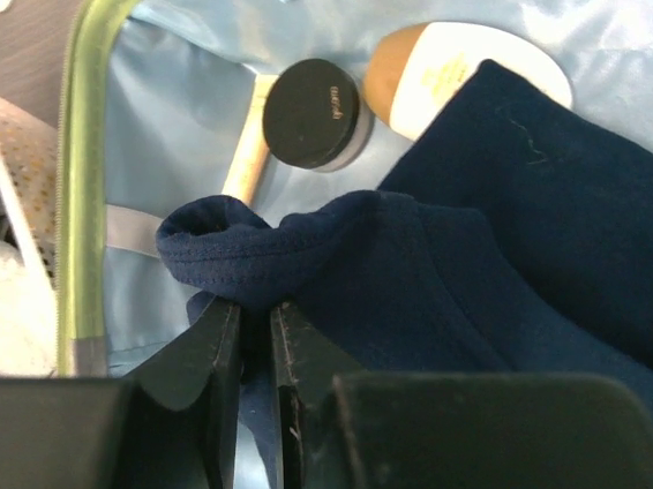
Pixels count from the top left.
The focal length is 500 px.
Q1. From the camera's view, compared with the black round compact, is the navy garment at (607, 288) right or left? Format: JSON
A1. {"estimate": "right"}

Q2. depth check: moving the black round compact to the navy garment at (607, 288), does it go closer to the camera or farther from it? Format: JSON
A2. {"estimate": "closer"}

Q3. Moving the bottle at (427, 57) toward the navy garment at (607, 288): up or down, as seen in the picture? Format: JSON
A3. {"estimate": "down"}

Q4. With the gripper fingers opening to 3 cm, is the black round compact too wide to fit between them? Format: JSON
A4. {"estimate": true}

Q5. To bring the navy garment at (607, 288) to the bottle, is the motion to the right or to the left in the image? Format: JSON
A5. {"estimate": "left"}

